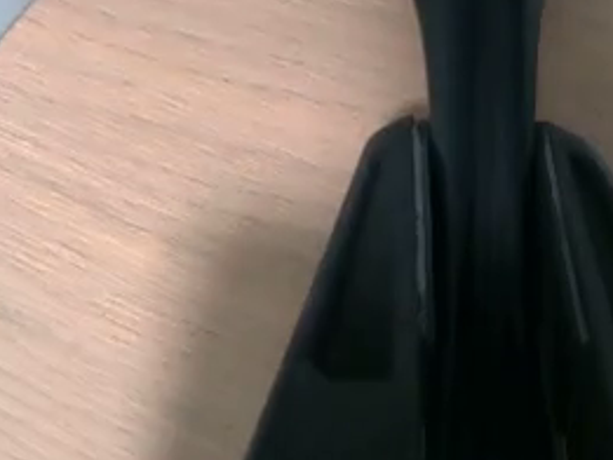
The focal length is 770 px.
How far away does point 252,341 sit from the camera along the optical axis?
143 mm

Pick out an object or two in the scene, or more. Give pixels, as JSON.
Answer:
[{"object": "handle", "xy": [461, 5]}]

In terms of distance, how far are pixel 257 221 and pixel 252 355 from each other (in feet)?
0.080

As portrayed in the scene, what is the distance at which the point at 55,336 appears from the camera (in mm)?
152

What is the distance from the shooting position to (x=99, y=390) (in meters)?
0.149

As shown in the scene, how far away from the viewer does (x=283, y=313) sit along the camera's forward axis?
0.468ft

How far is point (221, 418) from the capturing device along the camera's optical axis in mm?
142

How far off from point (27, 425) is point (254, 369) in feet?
0.140

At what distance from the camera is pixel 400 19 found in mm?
147

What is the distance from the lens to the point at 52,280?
0.153 m

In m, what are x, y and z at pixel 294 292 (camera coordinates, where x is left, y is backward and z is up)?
(0.002, -0.143, -0.011)

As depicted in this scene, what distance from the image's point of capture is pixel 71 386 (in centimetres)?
15.0

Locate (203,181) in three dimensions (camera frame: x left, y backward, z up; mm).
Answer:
(19, -149, 9)
